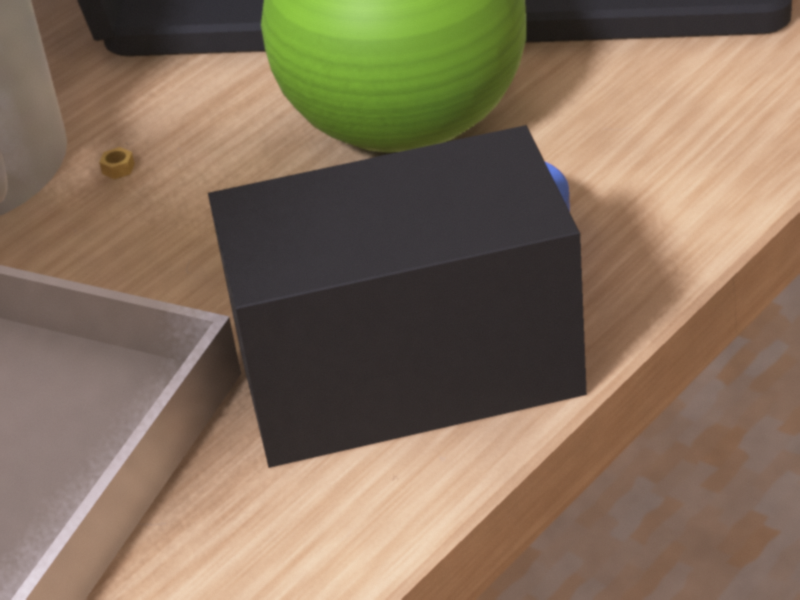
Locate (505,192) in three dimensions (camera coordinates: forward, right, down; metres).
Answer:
(0.474, 0.027, -0.028)

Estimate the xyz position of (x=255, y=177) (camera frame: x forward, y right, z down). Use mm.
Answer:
(585, -46, -39)

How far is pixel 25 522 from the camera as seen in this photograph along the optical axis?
47.6cm

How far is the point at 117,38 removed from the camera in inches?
25.18

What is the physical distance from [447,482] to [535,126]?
0.158m

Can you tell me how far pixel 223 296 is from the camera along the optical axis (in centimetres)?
54.2

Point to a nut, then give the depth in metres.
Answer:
[117, 163], 0.589 metres

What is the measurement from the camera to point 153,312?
0.509 m

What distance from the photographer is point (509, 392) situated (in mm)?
488

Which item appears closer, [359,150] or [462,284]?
[462,284]

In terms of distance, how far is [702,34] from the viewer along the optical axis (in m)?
0.618

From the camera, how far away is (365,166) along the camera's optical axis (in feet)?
1.600

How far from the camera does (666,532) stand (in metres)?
1.545

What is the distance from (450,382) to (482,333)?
17 mm

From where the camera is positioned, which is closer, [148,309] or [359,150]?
[148,309]

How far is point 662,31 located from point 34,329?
0.235 m

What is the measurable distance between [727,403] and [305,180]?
1.217 meters
